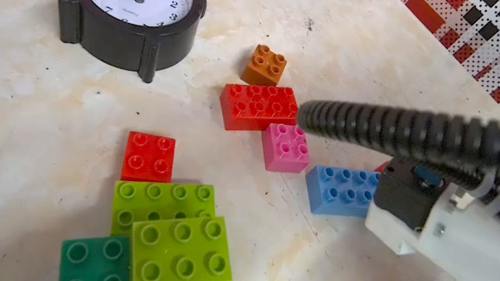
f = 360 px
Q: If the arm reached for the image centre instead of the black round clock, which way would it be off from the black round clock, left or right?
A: Right
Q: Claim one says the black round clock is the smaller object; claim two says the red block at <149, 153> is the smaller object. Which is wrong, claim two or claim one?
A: Claim one
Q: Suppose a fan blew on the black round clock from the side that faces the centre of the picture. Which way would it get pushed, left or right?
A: Left
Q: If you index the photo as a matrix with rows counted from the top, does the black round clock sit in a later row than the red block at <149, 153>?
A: No
